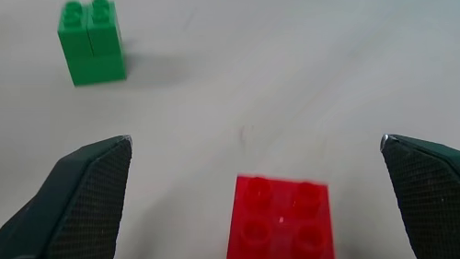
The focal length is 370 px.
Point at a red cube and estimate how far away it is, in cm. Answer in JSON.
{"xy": [280, 245], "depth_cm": 9.3}
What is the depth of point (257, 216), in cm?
9.6
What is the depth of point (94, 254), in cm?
7.3
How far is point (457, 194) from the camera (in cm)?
7.0
